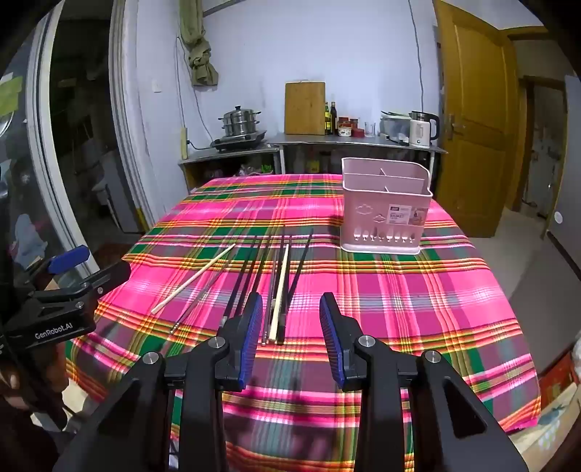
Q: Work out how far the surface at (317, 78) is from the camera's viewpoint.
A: Around 1.38 m
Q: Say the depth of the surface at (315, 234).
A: Around 0.42 m
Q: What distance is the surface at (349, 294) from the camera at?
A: Around 0.29 m
